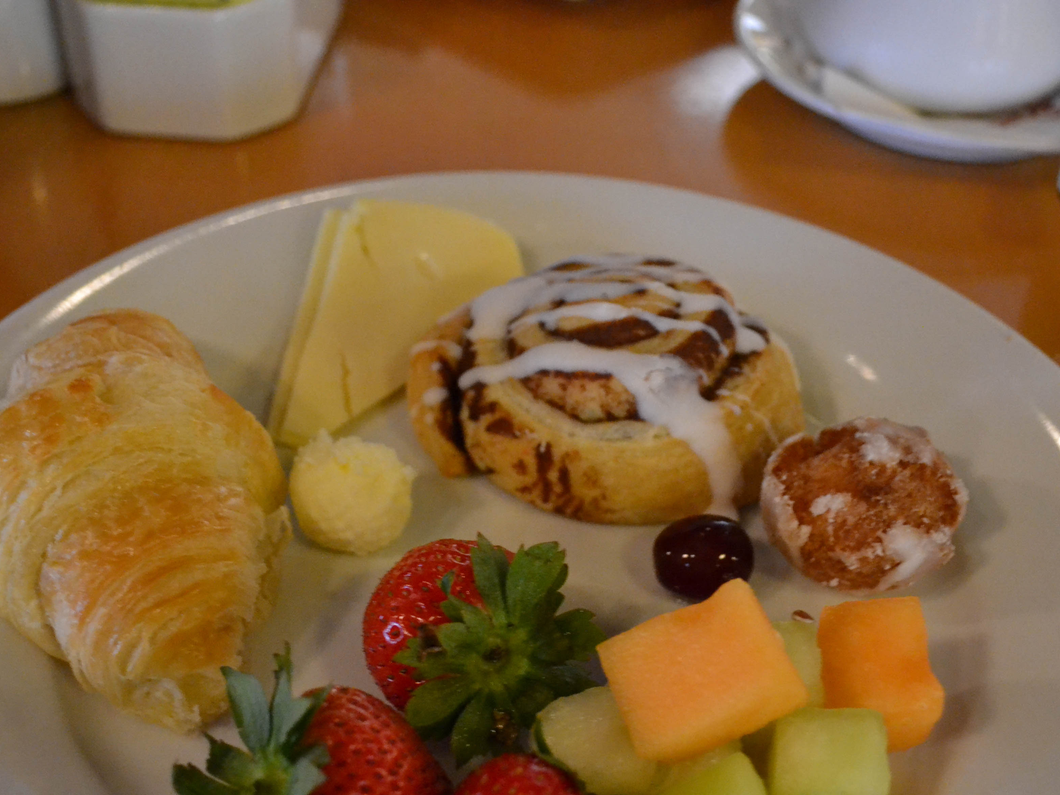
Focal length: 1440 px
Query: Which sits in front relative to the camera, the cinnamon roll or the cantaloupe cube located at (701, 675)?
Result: cantaloupe cube
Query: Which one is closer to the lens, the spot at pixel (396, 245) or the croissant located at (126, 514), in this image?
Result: croissant located at (126, 514)
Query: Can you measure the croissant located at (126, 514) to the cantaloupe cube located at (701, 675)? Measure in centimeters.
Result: 12.2
